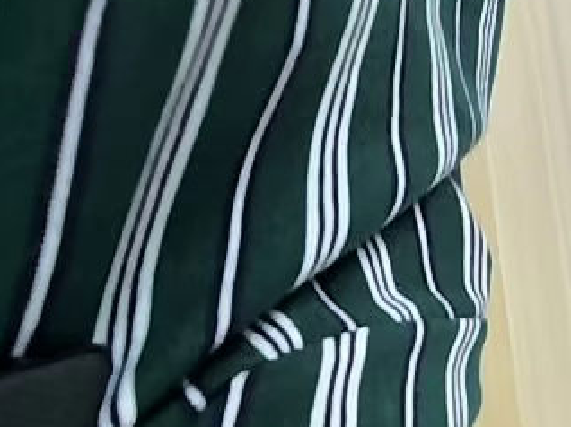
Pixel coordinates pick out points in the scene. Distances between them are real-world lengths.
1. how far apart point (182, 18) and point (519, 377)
Straight line: 23.2cm.
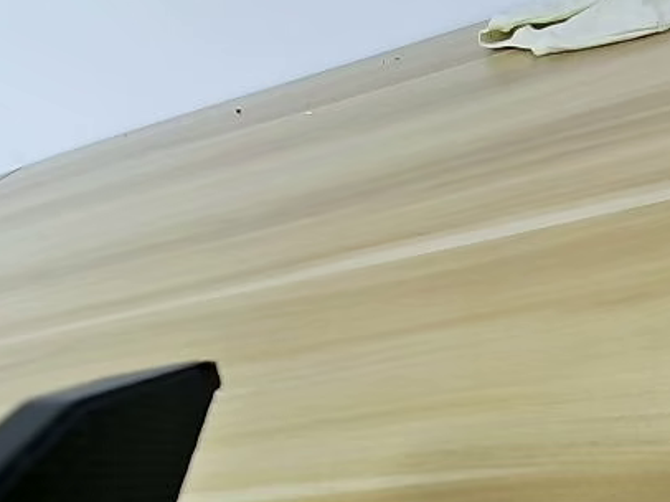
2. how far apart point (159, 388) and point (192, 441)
Straight line: 1.5cm.
